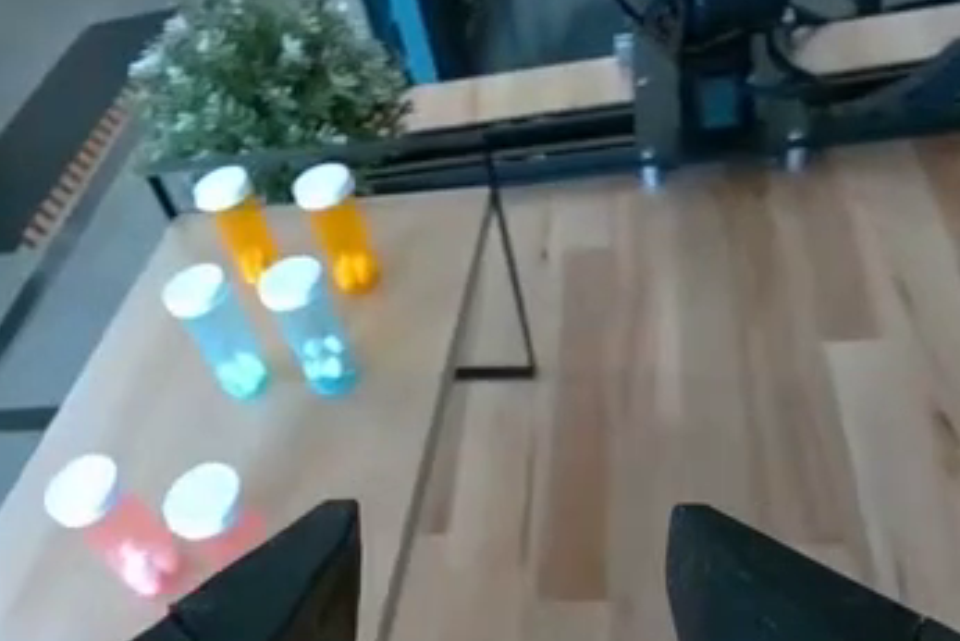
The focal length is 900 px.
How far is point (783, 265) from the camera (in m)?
0.606
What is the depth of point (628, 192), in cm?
70.4
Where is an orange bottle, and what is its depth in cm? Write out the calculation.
Location: (323, 184)
Edges: (317, 165), (354, 292)
Span in the image = sqrt((354 - 317)^2 + (292 - 165)^2) = 132 px
Physical span ≈ 6.6 cm
Depth = focal length * physical span / span in the image = 900 * 6.6 / 132 = 45.0 cm
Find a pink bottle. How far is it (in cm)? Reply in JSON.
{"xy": [90, 503], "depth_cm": 31.0}
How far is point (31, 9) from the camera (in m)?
3.826
